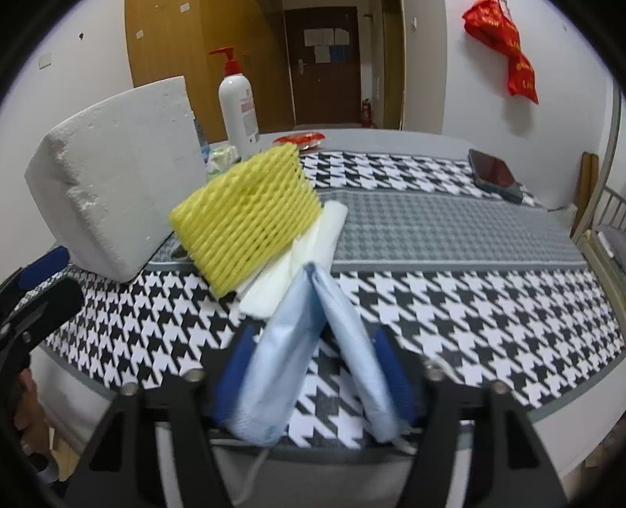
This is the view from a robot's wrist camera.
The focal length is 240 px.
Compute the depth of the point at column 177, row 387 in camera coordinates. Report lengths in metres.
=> roughly 0.063 m
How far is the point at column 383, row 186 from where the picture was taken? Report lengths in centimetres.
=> roughly 25.8 cm
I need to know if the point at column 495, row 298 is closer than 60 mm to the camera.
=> no
